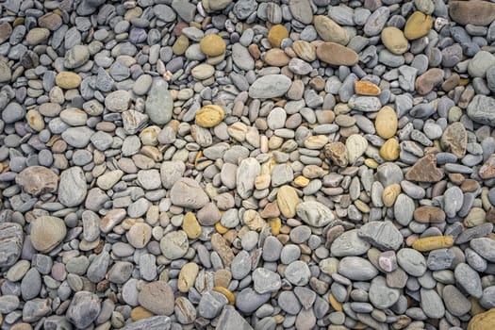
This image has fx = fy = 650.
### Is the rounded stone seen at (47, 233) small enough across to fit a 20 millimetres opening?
No.

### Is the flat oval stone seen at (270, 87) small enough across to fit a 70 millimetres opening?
Yes.

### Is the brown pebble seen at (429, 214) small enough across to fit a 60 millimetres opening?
Yes.

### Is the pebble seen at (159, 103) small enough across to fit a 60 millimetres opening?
Yes.

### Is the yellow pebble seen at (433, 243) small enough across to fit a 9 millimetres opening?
No.

